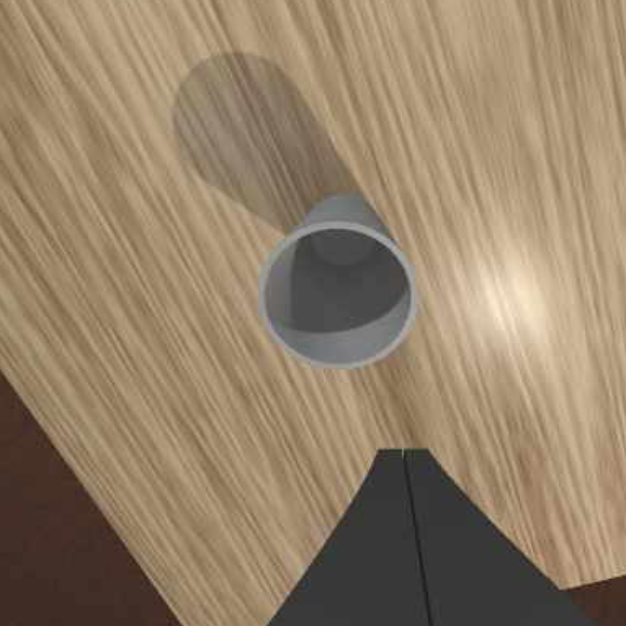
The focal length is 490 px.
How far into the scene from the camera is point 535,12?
0.249 metres

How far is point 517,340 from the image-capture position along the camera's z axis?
0.333 meters

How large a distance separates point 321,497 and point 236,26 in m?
0.342

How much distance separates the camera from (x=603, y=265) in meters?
0.305

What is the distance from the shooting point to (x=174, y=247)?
0.326 metres

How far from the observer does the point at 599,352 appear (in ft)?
1.088

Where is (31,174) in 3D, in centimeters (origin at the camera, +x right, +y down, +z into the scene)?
(-17.4, -8.8, 31.3)

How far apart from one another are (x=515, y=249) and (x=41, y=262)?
0.313 metres

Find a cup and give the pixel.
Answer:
[339, 288]

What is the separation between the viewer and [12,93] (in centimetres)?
29.4

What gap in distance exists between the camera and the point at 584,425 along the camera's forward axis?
0.358 m

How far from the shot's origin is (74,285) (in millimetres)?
344

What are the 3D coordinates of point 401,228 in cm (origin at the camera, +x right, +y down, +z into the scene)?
(5.7, -5.5, 30.7)

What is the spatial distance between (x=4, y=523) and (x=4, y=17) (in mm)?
1444
